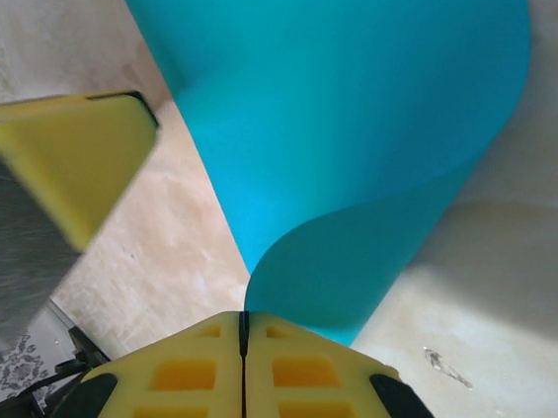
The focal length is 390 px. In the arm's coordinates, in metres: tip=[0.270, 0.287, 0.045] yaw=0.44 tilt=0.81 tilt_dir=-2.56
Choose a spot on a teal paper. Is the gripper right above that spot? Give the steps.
Teal paper: pixel (345, 77)
Where the gripper would land: (315, 274)
Offset right in the image: about -0.004 m
Offset up in the image: about 0.054 m
Image right, in the arm's axes = (cos(yaw), sin(yaw)) = (cos(0.44), sin(0.44)) = (0.905, 0.426)
Image up, in the arm's axes = (-sin(yaw), cos(yaw)) = (-0.426, 0.905)
Move = offset right * image right + offset up * image up = -0.004 * (0.905, 0.426) + 0.054 * (-0.426, 0.905) = (-0.027, 0.047) m
Goal = tip + move = (0.270, 0.287) + (-0.027, 0.047) = (0.243, 0.334) m
Length of the move = sqrt((-0.027)^2 + 0.047^2) = 0.054 m
Lined up (within 0.02 m)? 0.054 >= 0.02, so no
